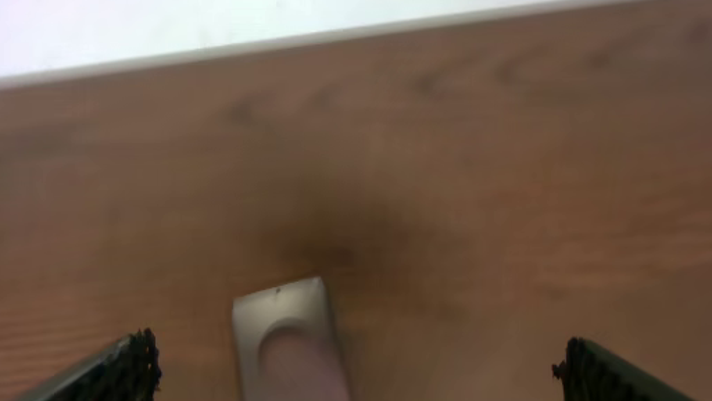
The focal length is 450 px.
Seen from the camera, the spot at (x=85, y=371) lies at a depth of 77 millimetres.
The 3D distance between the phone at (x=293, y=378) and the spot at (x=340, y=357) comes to 38 millimetres.
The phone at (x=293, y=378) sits 335 millimetres from the camera.
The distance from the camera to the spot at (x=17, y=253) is 397 millimetres.
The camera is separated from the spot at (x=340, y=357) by 341 millimetres.
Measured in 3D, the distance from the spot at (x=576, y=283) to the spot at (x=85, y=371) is 368 millimetres.
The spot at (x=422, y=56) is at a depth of 507 millimetres.
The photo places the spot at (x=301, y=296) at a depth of 365 millimetres.
